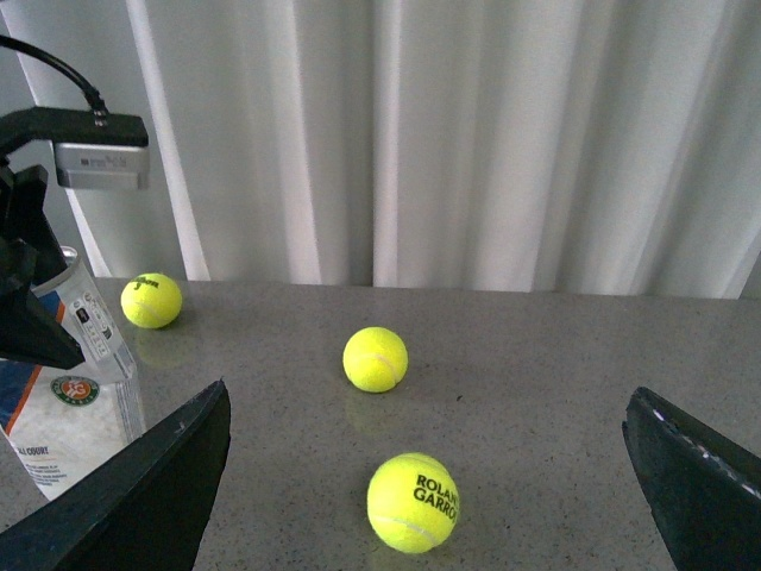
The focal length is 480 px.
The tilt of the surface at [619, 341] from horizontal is 0°.
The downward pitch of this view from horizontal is 28°.
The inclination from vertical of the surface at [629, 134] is 5°.
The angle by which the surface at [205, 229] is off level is 84°.
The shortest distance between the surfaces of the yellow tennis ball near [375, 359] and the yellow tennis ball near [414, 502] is 128 mm.
